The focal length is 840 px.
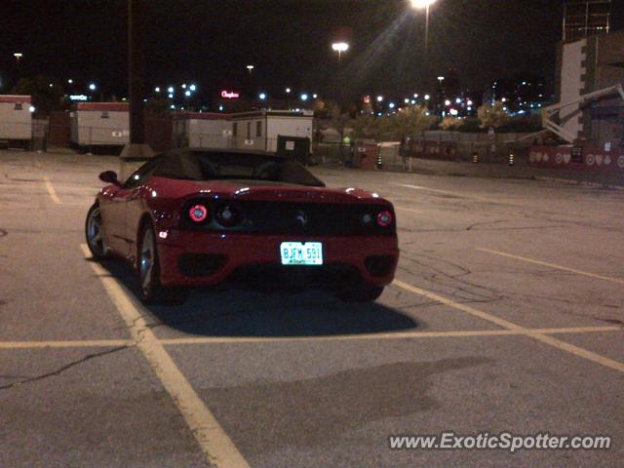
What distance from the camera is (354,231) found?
7.02m

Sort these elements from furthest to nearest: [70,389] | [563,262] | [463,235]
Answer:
[463,235], [563,262], [70,389]

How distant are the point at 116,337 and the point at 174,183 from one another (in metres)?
1.55

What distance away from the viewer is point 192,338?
6324 mm

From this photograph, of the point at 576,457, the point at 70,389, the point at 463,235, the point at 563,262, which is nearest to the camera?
the point at 576,457

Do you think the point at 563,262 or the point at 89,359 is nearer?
the point at 89,359

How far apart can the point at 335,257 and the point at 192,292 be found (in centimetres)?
182

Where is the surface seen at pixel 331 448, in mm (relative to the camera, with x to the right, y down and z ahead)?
(99, 1065, 4164)

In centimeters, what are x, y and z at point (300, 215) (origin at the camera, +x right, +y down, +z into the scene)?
(-9, -15, 683)

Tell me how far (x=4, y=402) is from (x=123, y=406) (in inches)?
26.5

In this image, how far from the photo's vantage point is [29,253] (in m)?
10.1

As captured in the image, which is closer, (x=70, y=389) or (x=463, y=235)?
(x=70, y=389)

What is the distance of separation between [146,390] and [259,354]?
44.0 inches

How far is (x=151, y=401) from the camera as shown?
15.8 feet

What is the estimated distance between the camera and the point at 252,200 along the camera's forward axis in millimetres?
6684

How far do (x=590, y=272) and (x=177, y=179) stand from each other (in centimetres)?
550

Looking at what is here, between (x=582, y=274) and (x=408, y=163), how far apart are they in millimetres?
39370

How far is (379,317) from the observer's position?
7.32 m

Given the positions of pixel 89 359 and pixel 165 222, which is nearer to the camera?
pixel 89 359

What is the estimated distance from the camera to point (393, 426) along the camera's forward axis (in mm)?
4504

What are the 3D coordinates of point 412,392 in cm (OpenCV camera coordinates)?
(62, 97, 514)

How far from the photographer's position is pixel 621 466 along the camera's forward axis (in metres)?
4.04

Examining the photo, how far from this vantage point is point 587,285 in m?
9.36
